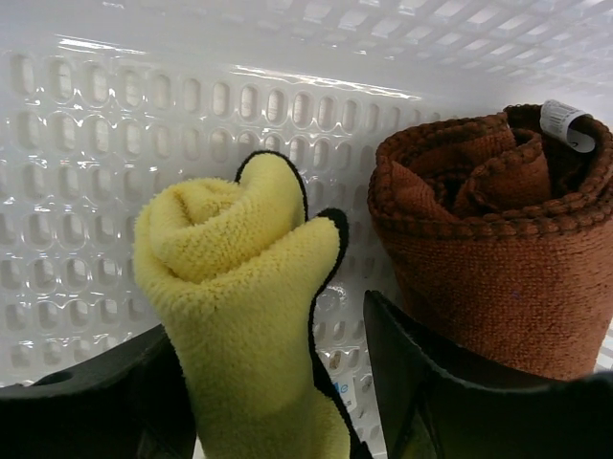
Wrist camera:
### The yellow towel @ (x=233, y=267), left or right of the fingertips, and how much? (Unit: cm)
0.9 cm left.

### In this picture, the small label @ (x=343, y=382) is left of the gripper or right?
Right.

